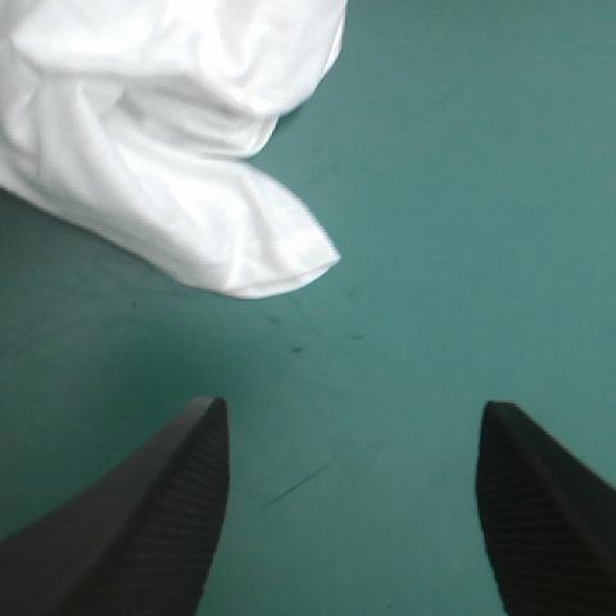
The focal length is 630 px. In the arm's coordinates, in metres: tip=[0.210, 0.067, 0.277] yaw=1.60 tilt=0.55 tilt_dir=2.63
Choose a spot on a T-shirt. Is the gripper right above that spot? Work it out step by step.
T-shirt: at (235, 231)
Spot straight below the gripper: (226, 382)
Offset right in the image ≈ 0.000 m
Offset up in the image ≈ 0.073 m
Image right, in the arm's axes = (cos(yaw), sin(yaw)) = (cos(1.60), sin(1.60)) = (-0.029, 1.000)
Image up, in the arm's axes = (-sin(yaw), cos(yaw)) = (-1.000, -0.029)
Move = offset right × image right + offset up × image up = 0.000 × (-0.029, 1.000) + 0.073 × (-1.000, -0.029) = (-0.073, -0.002) m
Goal = tip + move = (0.210, 0.067) + (-0.073, -0.002) = (0.137, 0.065) m
Distance to move = √((-0.073)² + (-0.002)²) = 0.073 m
Lined up (within 0.02 m)? 0.073 ≥ 0.02, so no
